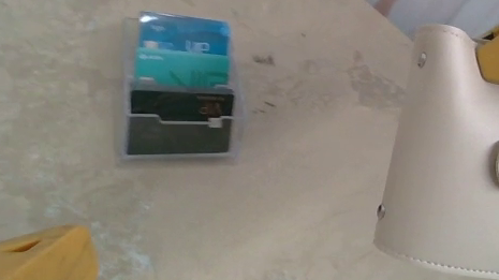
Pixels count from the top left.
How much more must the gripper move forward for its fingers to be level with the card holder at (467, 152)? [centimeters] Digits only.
7.8

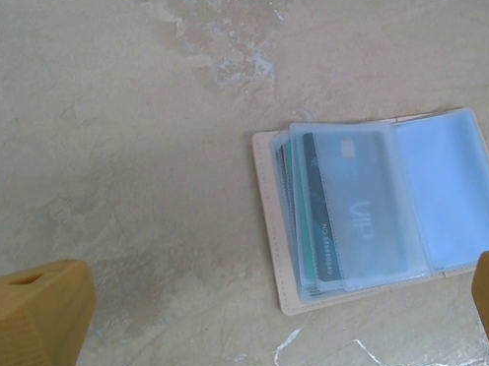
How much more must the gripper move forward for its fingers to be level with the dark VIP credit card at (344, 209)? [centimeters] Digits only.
11.5

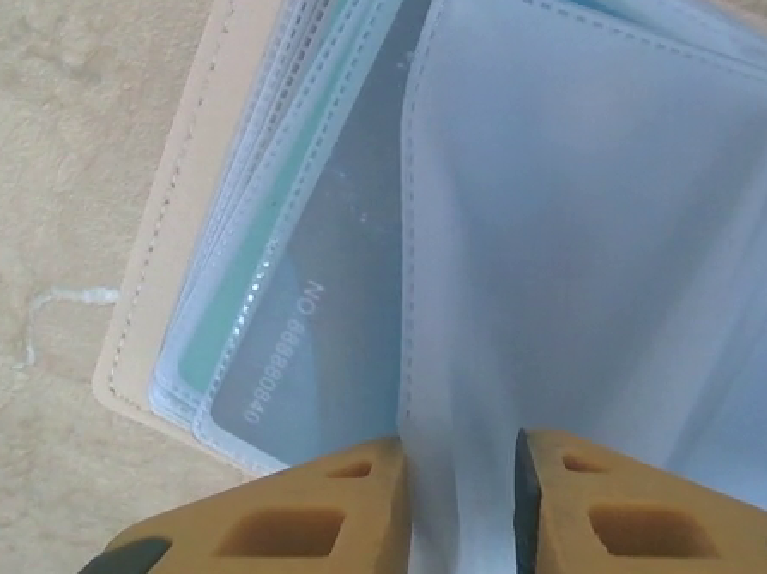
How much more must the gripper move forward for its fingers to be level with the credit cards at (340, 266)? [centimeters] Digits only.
2.6

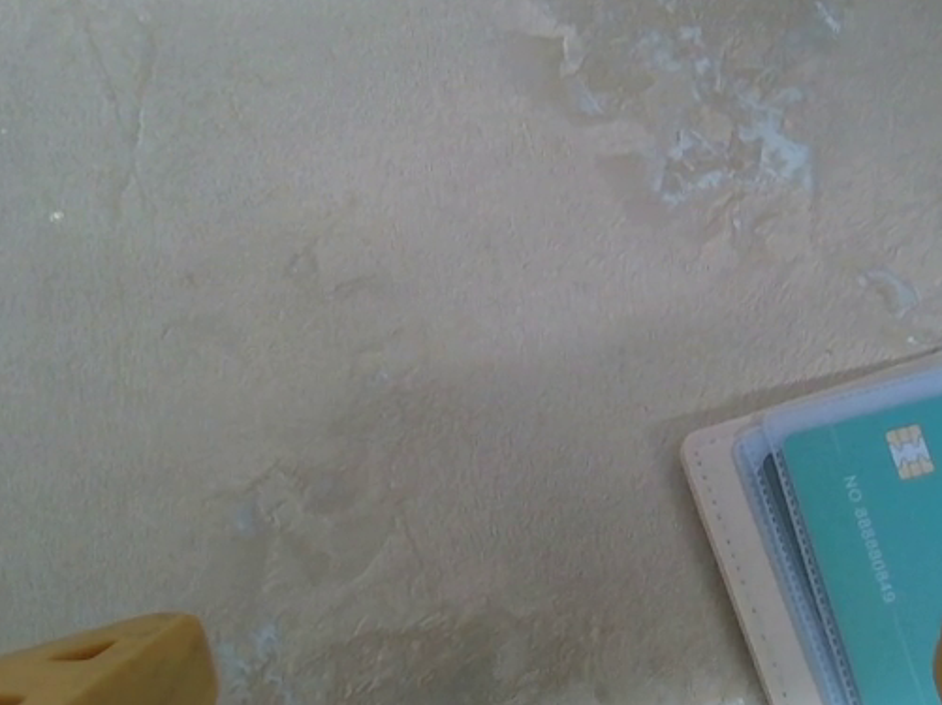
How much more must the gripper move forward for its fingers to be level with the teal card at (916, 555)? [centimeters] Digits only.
5.4

